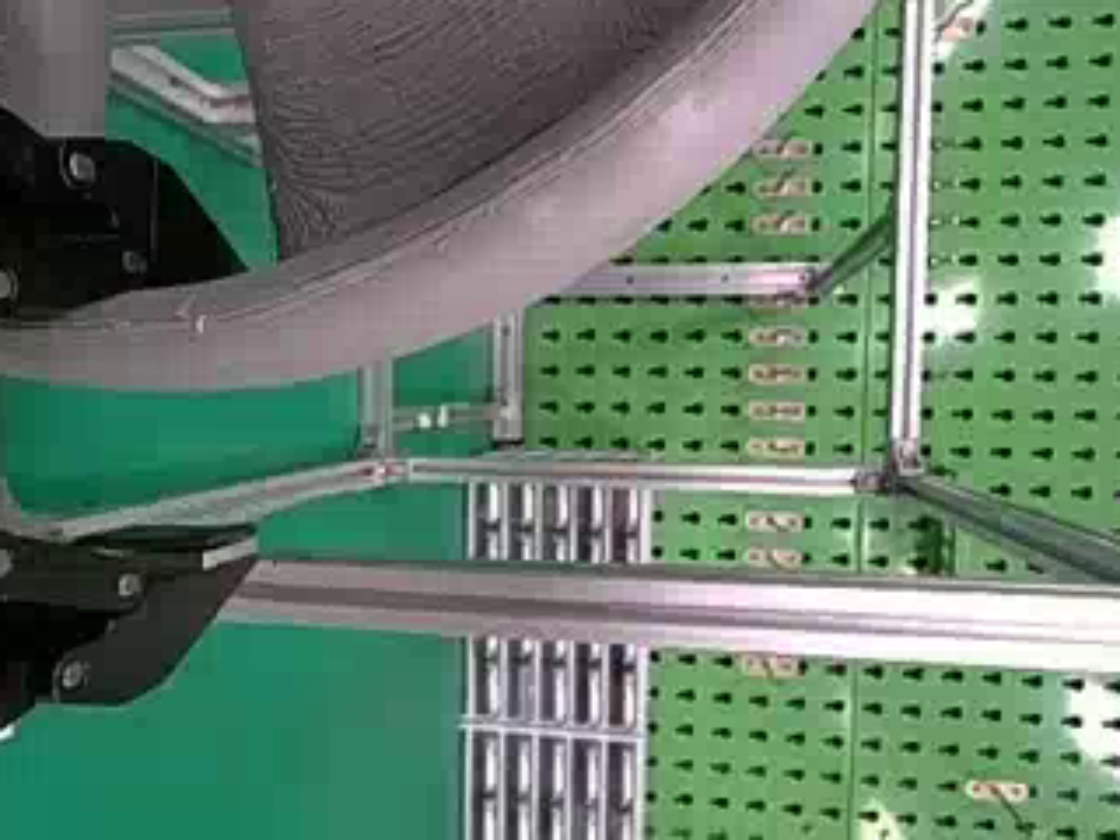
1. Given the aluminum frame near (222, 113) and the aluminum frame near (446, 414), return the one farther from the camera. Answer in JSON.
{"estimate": "aluminum frame near (446, 414)"}
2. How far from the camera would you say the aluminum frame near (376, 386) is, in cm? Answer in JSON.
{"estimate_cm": 62}
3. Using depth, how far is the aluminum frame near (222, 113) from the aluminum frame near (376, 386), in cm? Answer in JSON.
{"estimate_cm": 26}
